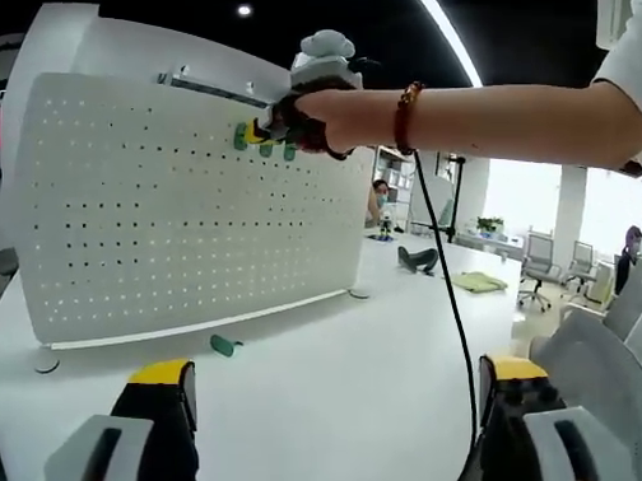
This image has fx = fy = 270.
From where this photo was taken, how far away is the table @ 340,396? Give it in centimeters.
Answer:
30.6 centimeters
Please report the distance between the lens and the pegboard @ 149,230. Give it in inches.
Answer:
12.6 inches
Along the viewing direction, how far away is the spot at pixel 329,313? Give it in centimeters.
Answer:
55.3 centimeters
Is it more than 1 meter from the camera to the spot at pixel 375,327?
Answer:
Nope
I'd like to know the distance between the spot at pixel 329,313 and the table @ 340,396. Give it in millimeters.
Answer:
251 millimeters
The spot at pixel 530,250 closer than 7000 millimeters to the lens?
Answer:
Yep
